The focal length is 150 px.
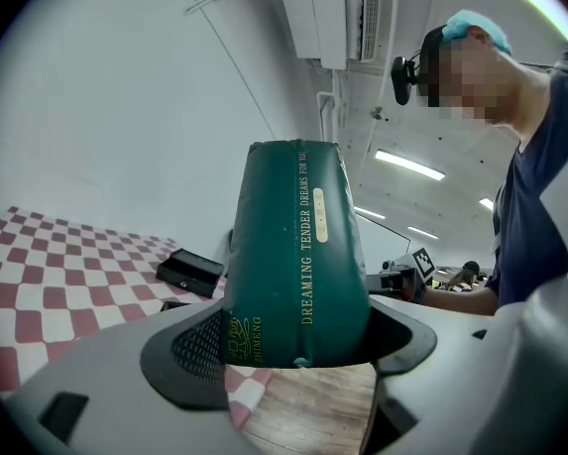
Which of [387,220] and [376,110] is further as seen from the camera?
[387,220]

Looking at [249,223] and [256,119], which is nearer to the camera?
[249,223]

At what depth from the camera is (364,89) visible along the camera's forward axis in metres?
1.592

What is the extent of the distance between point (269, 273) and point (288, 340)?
4.1cm

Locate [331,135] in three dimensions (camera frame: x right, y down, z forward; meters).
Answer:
(0.730, -1.448, 2.035)

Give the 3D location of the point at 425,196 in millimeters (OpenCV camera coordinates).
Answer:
(3643, -777, 2878)

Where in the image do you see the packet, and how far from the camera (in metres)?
(295, 257), 0.091 metres

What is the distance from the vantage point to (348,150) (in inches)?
121.28

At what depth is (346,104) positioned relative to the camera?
1.723 m

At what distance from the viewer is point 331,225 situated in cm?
9.5

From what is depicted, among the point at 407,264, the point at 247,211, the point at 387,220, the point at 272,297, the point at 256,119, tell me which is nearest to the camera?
the point at 272,297

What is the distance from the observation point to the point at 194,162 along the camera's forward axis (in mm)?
918

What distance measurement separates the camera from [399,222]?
4111 millimetres

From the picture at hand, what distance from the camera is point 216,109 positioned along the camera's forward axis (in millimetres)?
870

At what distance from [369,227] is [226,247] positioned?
5.744ft

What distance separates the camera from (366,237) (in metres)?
1.754

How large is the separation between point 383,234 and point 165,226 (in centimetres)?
227.6

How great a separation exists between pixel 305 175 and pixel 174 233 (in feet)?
3.896
